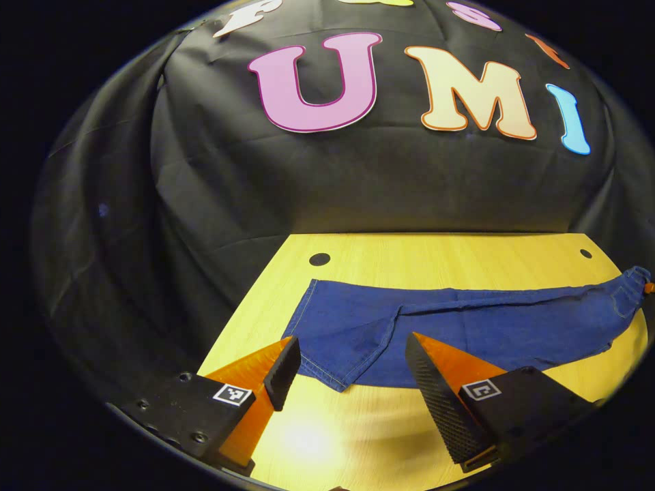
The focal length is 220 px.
Query: Given the surface at (465, 339) and the surface at (451, 183), return the one closer to the camera.
Result: the surface at (465, 339)
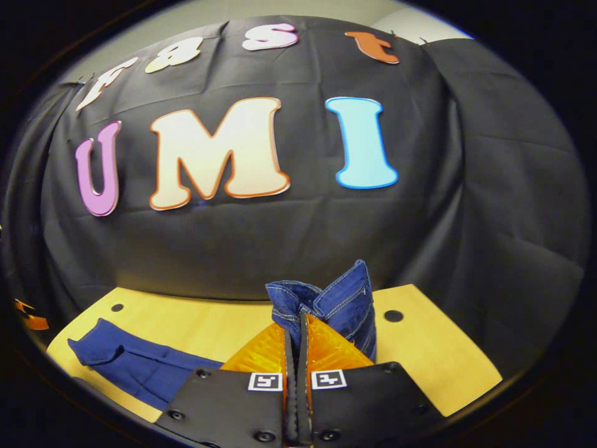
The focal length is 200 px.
Query: Given the surface at (168, 121) and the surface at (402, 234), return the one closer to the camera.
Result: the surface at (168, 121)
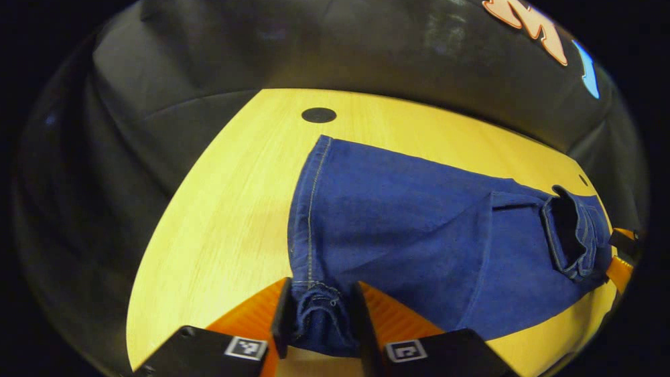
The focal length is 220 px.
Query: Given the surface at (316, 313) and the surface at (238, 106), return the one closer to the camera.
Result: the surface at (316, 313)
